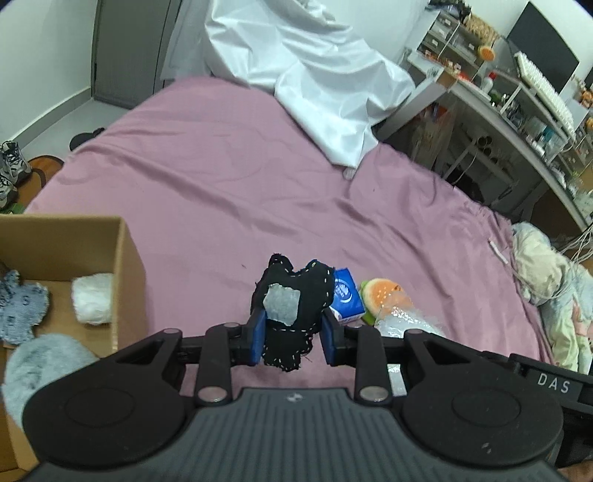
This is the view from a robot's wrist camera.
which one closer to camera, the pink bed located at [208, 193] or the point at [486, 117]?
pink bed located at [208, 193]
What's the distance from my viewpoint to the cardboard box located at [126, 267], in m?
0.155
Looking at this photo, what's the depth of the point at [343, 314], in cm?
25.6
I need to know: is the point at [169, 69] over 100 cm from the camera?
no
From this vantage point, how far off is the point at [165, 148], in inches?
13.4
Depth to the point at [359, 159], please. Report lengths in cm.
45.1
